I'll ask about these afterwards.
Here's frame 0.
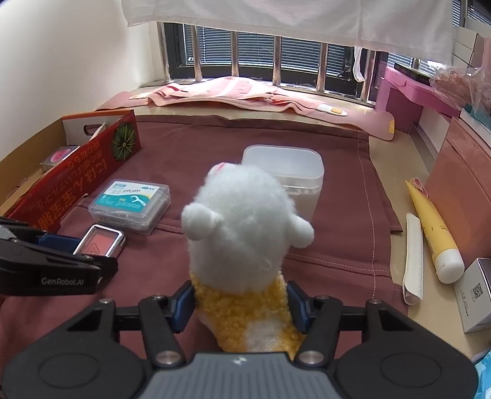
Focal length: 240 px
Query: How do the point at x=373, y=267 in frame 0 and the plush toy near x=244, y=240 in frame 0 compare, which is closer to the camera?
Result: The plush toy near x=244, y=240 in frame 0
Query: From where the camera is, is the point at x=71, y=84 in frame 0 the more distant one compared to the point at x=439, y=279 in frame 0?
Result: Yep
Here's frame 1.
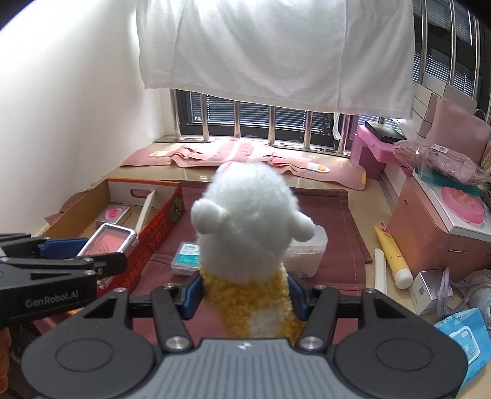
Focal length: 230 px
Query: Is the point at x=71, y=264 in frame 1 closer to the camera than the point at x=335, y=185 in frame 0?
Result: Yep
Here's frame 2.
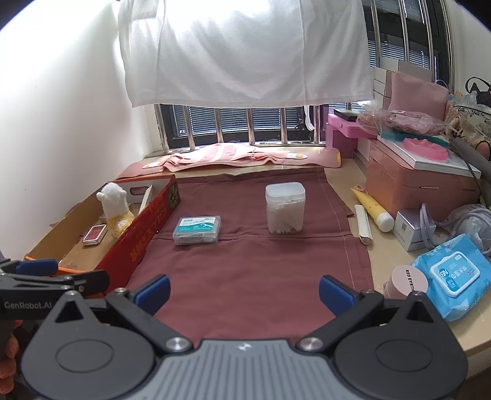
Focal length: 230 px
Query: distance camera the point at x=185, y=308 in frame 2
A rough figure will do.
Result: 0.29 meters
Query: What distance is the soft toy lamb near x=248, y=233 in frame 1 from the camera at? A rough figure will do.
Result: 0.09 meters
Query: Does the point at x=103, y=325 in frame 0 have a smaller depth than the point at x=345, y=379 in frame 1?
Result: Nope
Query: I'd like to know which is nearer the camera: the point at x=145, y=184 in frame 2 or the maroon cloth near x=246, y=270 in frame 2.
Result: The maroon cloth near x=246, y=270 in frame 2
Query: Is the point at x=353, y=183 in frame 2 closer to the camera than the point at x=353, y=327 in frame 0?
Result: Nope
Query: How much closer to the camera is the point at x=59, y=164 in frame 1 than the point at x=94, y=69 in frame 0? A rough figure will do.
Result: 0.11 meters
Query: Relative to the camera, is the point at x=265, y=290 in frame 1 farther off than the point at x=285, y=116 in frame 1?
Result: Nope
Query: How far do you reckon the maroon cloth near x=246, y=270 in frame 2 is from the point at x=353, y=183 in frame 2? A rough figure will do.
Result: 0.41 meters
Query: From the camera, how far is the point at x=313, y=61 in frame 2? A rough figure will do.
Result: 0.64 meters
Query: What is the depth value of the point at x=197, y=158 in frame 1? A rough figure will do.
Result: 0.73 meters
